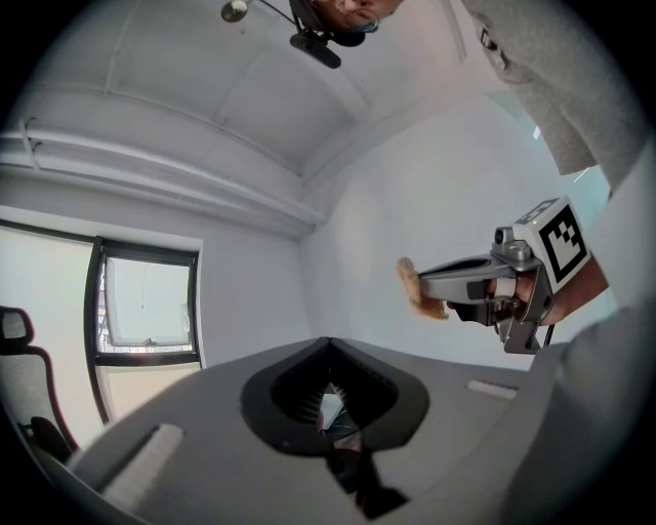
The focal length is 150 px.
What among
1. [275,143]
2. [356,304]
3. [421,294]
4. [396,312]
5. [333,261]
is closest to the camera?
[421,294]

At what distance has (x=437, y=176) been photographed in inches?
36.95

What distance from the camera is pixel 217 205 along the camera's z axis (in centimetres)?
101.7

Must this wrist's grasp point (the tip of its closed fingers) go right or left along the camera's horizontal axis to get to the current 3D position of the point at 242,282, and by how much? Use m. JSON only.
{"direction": "left", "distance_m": 0.727}

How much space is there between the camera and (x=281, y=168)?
189.0 centimetres

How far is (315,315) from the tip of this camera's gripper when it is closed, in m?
1.52

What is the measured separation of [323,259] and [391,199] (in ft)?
2.77

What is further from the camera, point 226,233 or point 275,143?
point 275,143

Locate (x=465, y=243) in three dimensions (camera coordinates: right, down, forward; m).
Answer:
(0.886, -0.120, 0.803)

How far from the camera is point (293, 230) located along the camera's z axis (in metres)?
1.63

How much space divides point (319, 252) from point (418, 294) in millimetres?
1476

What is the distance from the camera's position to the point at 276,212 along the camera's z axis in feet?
4.45

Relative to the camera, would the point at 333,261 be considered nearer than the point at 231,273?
No

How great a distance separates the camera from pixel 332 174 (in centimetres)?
164.8

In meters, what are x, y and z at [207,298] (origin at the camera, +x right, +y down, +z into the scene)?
(-0.873, 0.267, 0.937)

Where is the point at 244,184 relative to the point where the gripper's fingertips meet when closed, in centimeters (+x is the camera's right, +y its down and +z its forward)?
(-58.3, -58.9, 80.9)

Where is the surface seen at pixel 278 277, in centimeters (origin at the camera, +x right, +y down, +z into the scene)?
(-50.0, 15.3, 149.4)

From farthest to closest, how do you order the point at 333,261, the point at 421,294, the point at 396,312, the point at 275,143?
the point at 275,143 > the point at 333,261 > the point at 396,312 > the point at 421,294

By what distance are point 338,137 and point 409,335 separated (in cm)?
228.2

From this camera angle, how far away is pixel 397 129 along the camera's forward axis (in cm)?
116.8

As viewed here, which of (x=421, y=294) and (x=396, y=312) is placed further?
(x=396, y=312)

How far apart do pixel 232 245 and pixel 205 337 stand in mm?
763

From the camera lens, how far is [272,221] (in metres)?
1.40

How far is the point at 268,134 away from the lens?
158.7 centimetres

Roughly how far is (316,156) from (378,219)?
56.98 inches

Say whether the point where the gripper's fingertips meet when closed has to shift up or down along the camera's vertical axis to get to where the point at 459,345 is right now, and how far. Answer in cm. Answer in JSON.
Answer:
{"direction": "down", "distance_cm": 47.7}

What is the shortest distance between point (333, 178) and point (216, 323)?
1773 mm
